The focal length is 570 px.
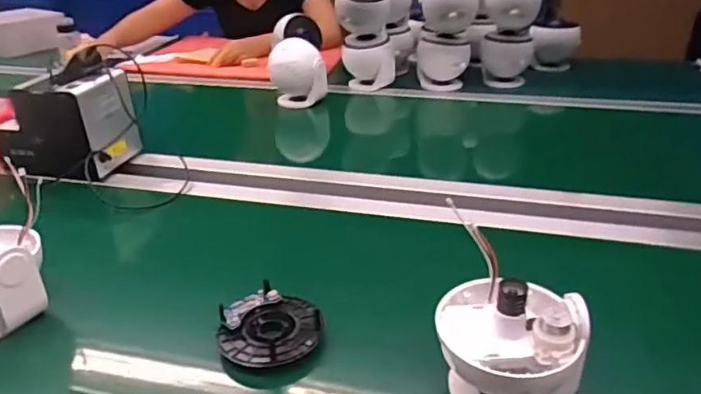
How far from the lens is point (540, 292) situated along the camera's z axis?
19.86 inches

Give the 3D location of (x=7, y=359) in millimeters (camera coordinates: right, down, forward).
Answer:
(-361, 172, 613)

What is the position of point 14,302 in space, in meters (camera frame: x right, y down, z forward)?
(-0.331, 0.105, 0.575)

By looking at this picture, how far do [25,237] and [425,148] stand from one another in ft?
3.23

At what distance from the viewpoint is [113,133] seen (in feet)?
3.03

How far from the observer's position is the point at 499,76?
1308 millimetres

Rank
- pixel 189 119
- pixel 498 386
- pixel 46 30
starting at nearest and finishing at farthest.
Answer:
pixel 498 386, pixel 46 30, pixel 189 119

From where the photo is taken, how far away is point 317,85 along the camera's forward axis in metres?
1.19

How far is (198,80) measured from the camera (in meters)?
1.51

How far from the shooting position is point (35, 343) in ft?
2.07

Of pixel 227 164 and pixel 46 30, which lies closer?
pixel 227 164

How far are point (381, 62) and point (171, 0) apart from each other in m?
0.78

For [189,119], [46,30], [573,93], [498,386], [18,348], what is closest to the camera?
[498,386]

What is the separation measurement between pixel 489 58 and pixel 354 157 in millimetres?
392

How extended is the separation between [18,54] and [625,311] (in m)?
1.81

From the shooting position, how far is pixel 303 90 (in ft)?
3.92

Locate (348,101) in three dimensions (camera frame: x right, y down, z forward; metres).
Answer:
(-0.004, -0.224, 1.346)

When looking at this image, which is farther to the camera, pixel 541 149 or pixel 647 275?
pixel 541 149

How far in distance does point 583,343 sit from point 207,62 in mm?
1244

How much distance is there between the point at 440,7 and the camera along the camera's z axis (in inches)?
47.05

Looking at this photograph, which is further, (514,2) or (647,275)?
(514,2)

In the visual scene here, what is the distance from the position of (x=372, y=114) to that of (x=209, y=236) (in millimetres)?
501

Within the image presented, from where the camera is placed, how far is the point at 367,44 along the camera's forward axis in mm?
1266
